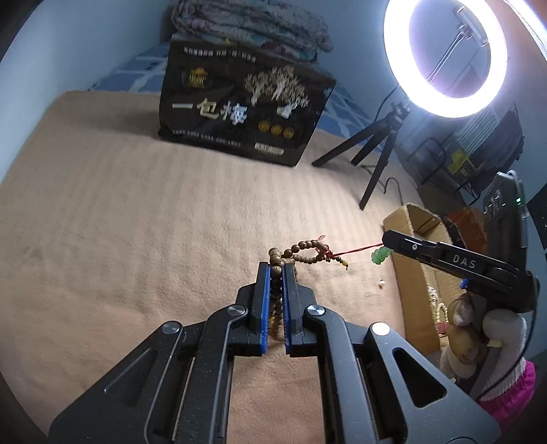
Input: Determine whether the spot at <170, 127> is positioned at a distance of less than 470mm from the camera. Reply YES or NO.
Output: YES
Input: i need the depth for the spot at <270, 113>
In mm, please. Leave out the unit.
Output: 282
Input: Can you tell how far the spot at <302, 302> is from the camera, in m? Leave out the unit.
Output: 0.087
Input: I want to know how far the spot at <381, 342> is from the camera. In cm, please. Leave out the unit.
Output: 5.6
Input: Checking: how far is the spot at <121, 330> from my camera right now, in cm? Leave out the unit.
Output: 13.3
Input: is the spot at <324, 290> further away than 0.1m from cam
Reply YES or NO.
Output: YES
